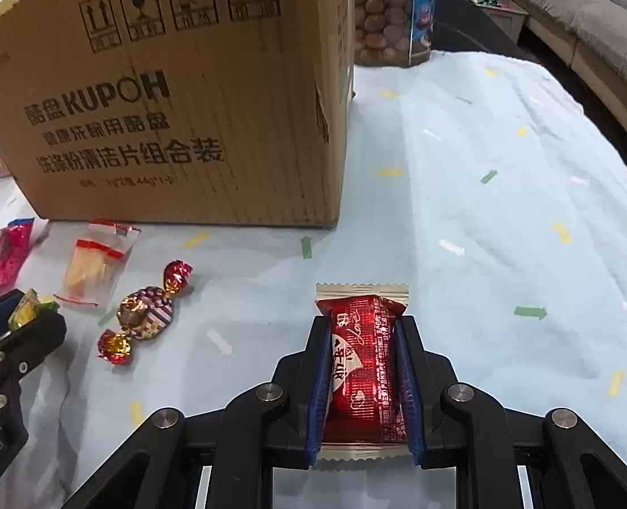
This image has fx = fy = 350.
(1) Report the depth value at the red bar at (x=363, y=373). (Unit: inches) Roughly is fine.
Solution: I'd estimate 4 inches.
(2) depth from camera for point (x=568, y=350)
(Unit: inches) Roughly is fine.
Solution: Maybe 5 inches.
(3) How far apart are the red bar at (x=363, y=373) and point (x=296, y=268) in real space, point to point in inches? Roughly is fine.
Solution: roughly 3 inches
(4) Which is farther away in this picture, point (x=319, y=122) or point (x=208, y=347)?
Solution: Point (x=208, y=347) is further away.
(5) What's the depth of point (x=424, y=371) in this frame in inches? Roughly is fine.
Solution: Looks like 3 inches.
